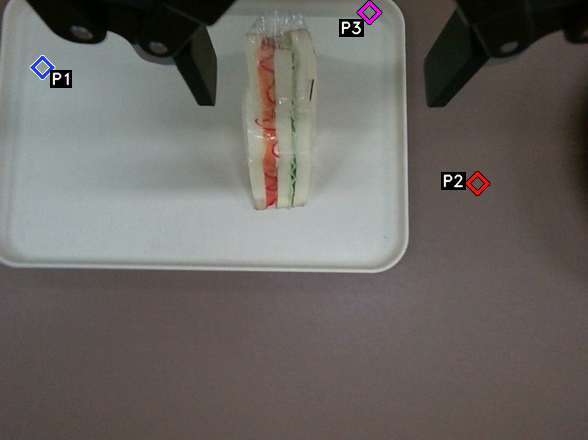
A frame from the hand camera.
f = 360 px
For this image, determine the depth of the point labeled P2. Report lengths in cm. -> 33.5 centimetres or so.
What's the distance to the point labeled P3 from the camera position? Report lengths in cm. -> Roughly 34.3 centimetres from the viewpoint.
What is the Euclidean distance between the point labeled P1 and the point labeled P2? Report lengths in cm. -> My estimate is 42.8 centimetres.
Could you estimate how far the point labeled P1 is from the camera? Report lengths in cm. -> Around 33.8 centimetres.
